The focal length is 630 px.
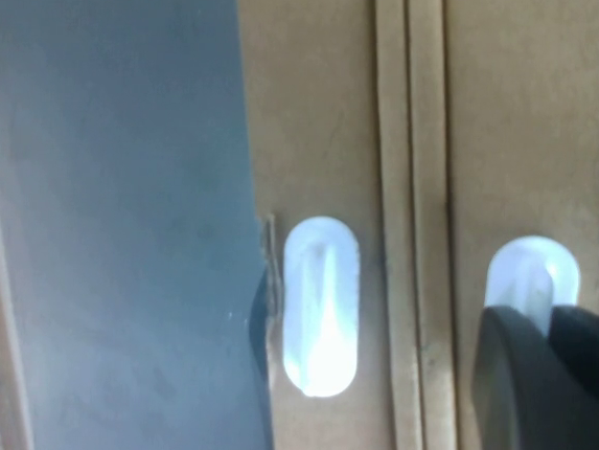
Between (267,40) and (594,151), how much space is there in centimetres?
6.7

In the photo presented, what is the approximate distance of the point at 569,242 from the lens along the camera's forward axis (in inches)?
4.85

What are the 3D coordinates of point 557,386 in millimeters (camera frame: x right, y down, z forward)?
(33, 21, 82)

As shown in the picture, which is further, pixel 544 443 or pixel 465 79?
pixel 465 79

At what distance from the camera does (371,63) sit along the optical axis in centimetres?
12.7

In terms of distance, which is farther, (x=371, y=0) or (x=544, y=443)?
(x=371, y=0)

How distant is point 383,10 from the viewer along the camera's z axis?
12.4cm

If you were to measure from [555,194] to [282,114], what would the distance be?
57 mm

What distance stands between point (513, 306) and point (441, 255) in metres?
0.018

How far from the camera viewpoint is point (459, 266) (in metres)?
0.130

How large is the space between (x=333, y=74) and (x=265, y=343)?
0.065 metres

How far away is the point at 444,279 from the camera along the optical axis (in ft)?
0.430

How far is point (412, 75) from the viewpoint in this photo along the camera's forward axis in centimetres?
12.5

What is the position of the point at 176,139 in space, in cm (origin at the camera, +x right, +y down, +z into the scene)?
(-3.2, -2.2, 16.3)

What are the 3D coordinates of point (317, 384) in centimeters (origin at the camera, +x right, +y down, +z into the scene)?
(0.4, 3.6, 14.1)

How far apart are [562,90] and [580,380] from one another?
5.5 cm

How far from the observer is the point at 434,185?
12.8 centimetres

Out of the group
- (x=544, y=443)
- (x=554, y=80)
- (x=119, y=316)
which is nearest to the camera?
(x=544, y=443)

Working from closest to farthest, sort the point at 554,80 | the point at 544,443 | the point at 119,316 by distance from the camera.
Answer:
1. the point at 544,443
2. the point at 554,80
3. the point at 119,316

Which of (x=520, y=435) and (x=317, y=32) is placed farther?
(x=317, y=32)

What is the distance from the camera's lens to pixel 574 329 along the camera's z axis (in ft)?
0.338

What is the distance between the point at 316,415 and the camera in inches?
5.76

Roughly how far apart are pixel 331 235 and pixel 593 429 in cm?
7.3
